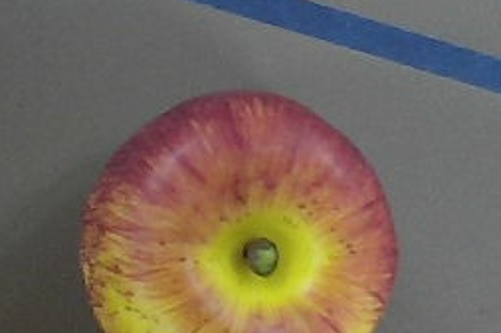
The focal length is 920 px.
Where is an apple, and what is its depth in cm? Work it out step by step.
Pixel: (240, 242)
Edges: (100, 320), (378, 181)
Size in the image = √((378 - 100)² + (320 - 181)²) = 311 px
Actual size ≈ 6.7 cm
Distance = focal length · actual size / size in the image = 920 · 6.7 / 311 = 19.8 cm
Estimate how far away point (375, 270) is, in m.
0.199
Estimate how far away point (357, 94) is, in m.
0.257
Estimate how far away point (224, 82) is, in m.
0.251
